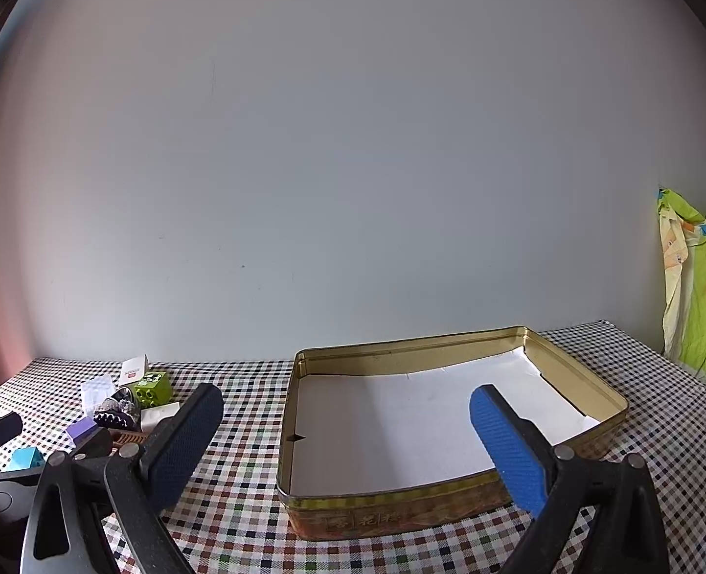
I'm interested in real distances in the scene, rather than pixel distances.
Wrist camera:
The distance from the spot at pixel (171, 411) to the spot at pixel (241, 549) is 16.5 cm.
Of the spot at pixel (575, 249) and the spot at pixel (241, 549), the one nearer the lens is the spot at pixel (241, 549).
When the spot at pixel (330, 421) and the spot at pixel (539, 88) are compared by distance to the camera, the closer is the spot at pixel (330, 421).
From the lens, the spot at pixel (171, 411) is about 24.5 cm away.
